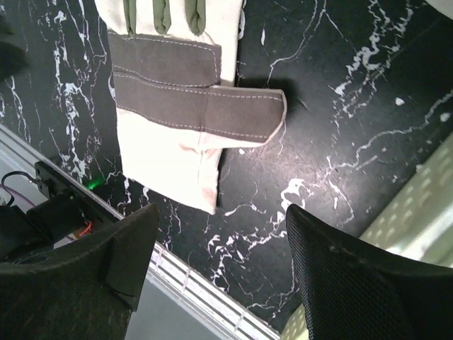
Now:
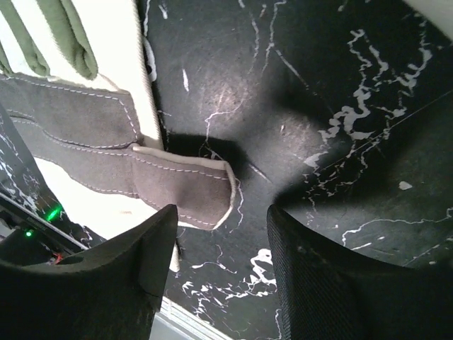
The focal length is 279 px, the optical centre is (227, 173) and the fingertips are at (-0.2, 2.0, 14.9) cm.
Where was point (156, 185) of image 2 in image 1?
[225, 112]
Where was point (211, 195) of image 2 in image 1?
[269, 111]
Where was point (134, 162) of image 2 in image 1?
[210, 98]
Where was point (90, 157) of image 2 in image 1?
[176, 95]
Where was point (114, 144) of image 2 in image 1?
[199, 84]
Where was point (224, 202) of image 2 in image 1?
[278, 116]
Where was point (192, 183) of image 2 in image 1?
[256, 105]
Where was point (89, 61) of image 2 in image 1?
[200, 23]
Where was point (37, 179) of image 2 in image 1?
[101, 139]
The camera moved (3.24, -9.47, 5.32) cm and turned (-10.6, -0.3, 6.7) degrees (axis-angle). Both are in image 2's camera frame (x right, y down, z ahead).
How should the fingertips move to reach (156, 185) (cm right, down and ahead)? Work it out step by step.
In image 1: (225, 112)
Lens distortion: small
Corrected for the turn = (225, 112) rotated by (10.6, 0.3, -6.7) degrees = (216, 56)
Disparity in y = 56 - 185 = -129 px
Pixels from centre = 56 - 173 = -117 px
Depth = (focal length * move down - pixels from centre * move ahead) / disparity = (279 * (-9.47) - (-117) * 5.32) / (-129) = (-2642.13 - (-622.44)) / (-129) = -2019.69 / (-129) = 15.7 cm
Right of the camera = (x - centre x) * depth / focal length = (156 - 227) * 15.7 / 279 = -4.0 cm
Down from the camera = (y - centre y) * depth / focal length = (185 - 173) * 15.7 / 279 = 0.7 cm
From the fingertips = (right, down, depth) - fingertips = (-4.0, 0.7, 15.7) - (-0.2, 2.0, 14.9) = (-3.8, -1.3, 0.8) cm
Between the fingers? maybe
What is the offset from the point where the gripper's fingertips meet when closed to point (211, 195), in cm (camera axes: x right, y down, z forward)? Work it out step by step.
In image 1: (269, 111)
Lens distortion: small
Corrected for the turn = (269, 111) rotated by (10.6, 0.3, -6.7) degrees = (262, 49)
Disparity in y = 49 - 195 = -146 px
Pixels from centre = 49 - 173 = -124 px
Depth = (focal length * move down - pixels from centre * move ahead) / disparity = (279 * (-9.47) - (-124) * 5.32) / (-146) = (-2642.13 - (-659.68)) / (-146) = -1982.45 / (-146) = 13.6 cm
Right of the camera = (x - centre x) * depth / focal length = (211 - 227) * 13.6 / 279 = -0.8 cm
Down from the camera = (y - centre y) * depth / focal length = (195 - 173) * 13.6 / 279 = 1.1 cm
From the fingertips = (right, down, depth) - fingertips = (-0.8, 1.1, 13.6) - (-0.2, 2.0, 14.9) = (-0.6, -0.9, -1.3) cm
Between the fingers? maybe
